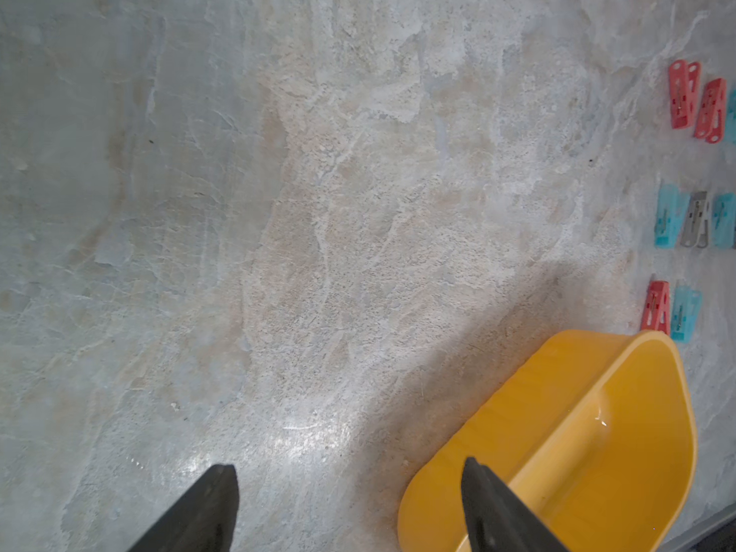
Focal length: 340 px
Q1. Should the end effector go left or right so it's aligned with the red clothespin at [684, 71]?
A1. Right

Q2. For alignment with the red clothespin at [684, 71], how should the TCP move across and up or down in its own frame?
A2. 0.310m right, then 0.111m up

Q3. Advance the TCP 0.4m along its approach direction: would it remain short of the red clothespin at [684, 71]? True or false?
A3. False

